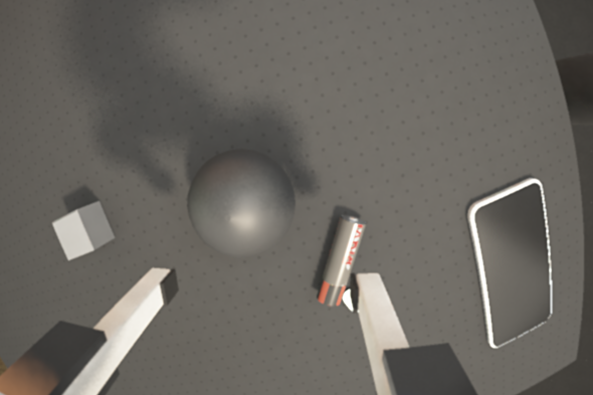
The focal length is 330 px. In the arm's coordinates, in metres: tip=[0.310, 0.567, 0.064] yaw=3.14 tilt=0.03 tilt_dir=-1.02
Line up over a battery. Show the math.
Battery: at (341, 259)
Where the gripper would land: (278, 232)
Offset right in the picture ≈ 0.045 m
Offset up in the picture ≈ -0.014 m
Picture right, in the arm's axes = (cos(yaw), sin(yaw)) = (cos(3.14), sin(3.14)) = (-1.000, 0.002)
Picture up, in the arm's axes = (-sin(yaw), cos(yaw)) = (-0.002, -1.000)
Move = offset right × picture right + offset up × picture up = 0.045 × (-1.000, 0.002) + (-0.014) × (-0.002, -1.000) = (-0.045, 0.014) m
Target = tip + move = (0.310, 0.567) + (-0.045, 0.014) = (0.265, 0.581) m
Length of the move = √((-0.045)² + 0.014²) = 0.047 m
Lined up already (within 0.02 m)? 0.047 ≥ 0.02, so no
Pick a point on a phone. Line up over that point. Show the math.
Phone: at (513, 259)
Where the gripper would land: (278, 232)
Offset right in the picture ≈ 0.190 m
Offset up in the picture ≈ -0.026 m
Picture right, in the arm's axes = (cos(yaw), sin(yaw)) = (cos(3.14), sin(3.14)) = (-1.000, 0.002)
Picture up, in the arm's axes = (-sin(yaw), cos(yaw)) = (-0.002, -1.000)
Move = offset right × picture right + offset up × picture up = 0.190 × (-1.000, 0.002) + (-0.026) × (-0.002, -1.000) = (-0.190, 0.026) m
Target = tip + move = (0.310, 0.567) + (-0.190, 0.026) = (0.120, 0.593) m
Length of the move = √((-0.190)² + 0.026²) = 0.192 m
Lined up already (within 0.02 m)? 0.192 ≥ 0.02, so no
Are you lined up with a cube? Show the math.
Cube: at (83, 230)
Where the gripper would land: (278, 232)
Offset right in the picture ≈ -0.146 m
Offset up in the picture ≈ 0.007 m
Picture right, in the arm's axes = (cos(yaw), sin(yaw)) = (cos(3.14), sin(3.14)) = (-1.000, 0.002)
Picture up, in the arm's axes = (-sin(yaw), cos(yaw)) = (-0.002, -1.000)
Move = offset right × picture right + offset up × picture up = -0.146 × (-1.000, 0.002) + 0.007 × (-0.002, -1.000) = (0.146, -0.007) m
Target = tip + move = (0.310, 0.567) + (0.146, -0.007) = (0.456, 0.560) m
Length of the move = √(0.146² + (-0.007)²) = 0.146 m
Lined up (within 0.02 m)? 0.146 ≥ 0.02, so no
